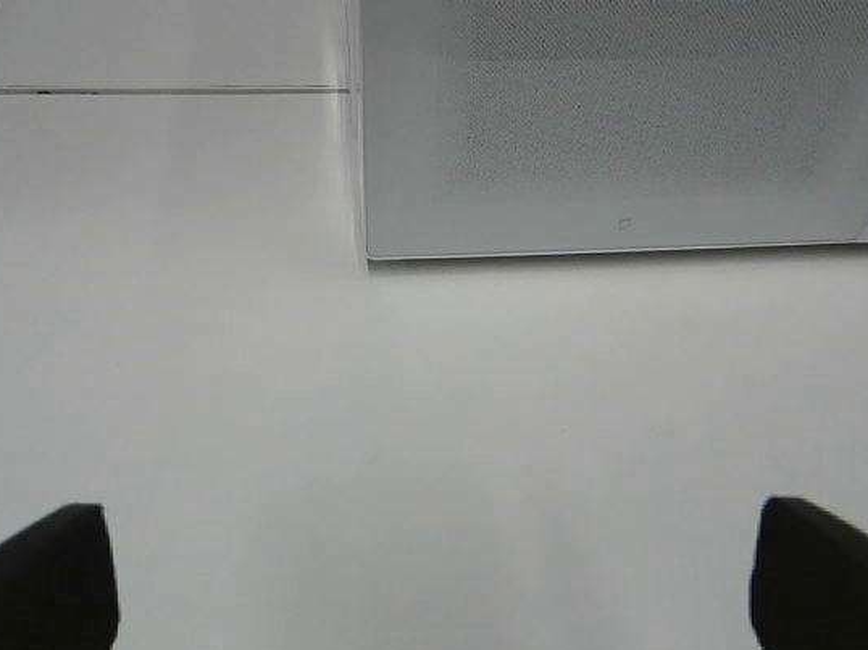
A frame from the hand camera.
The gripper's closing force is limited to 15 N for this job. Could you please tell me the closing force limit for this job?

15 N

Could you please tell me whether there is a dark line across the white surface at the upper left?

Yes, there is.

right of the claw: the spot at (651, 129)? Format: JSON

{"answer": true}

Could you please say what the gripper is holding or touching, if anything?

The gripper doesn't appear to be holding or touching anything.

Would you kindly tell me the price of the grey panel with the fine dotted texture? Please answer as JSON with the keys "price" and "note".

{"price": null, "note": "The price can't be told from the photo."}

